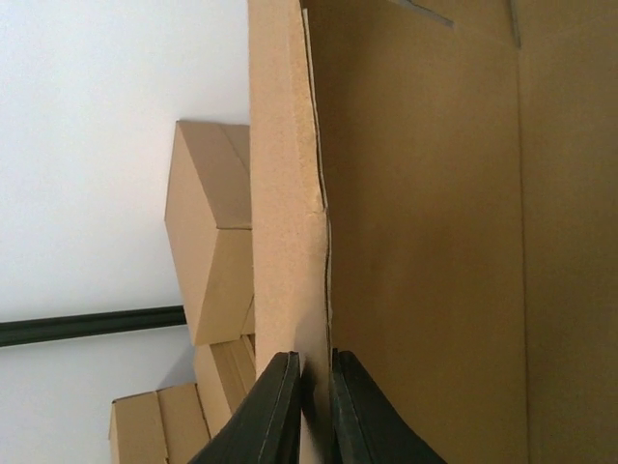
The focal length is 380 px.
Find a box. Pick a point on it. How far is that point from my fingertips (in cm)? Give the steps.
Where the fingertips would meet: pixel (315, 373), depth ~ 9.5 cm
Box: pixel (209, 195), depth ~ 40.9 cm
Ahead = object depth - fingertip depth = 40.9 - 9.5 = 31.4 cm
Right of the fingertips ~ -11.3 cm
Down from the fingertips ~ -7.7 cm
Distance = sqrt(ahead**2 + right**2 + down**2) = sqrt(31.4**2 + (-11.3)**2 + (-7.7)**2) = 34.2 cm
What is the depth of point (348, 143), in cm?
17.5
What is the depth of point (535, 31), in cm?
23.0
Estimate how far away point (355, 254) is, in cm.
17.5
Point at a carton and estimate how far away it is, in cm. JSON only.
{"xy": [435, 149], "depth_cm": 20.1}
